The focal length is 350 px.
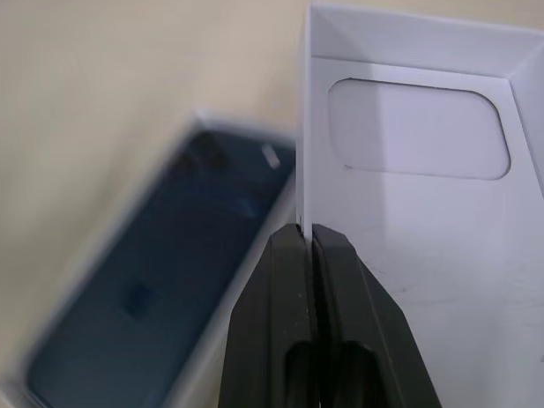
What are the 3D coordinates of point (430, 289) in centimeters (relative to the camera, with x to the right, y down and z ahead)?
(4.9, 2.6, 10.6)

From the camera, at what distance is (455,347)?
0.100 m

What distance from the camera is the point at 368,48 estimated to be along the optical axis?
139 mm

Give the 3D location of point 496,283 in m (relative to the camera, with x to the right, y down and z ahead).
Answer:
(0.070, 0.025, 0.108)

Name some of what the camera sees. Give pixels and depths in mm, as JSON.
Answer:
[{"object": "lid", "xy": [435, 171], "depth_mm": 126}]

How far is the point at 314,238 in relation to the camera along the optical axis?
82 millimetres

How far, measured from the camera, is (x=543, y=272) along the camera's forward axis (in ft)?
0.353

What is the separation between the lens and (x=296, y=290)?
0.065 meters

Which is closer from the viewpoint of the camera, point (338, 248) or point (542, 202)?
point (338, 248)

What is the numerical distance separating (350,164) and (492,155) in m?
0.056

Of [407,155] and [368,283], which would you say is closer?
[368,283]

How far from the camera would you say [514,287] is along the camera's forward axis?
0.107m

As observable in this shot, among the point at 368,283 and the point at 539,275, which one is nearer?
the point at 368,283

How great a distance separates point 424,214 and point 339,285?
66mm

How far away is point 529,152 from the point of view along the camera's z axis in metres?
0.135

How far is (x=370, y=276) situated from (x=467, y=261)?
0.192 ft

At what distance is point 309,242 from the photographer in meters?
0.082

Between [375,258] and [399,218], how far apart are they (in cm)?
1.7
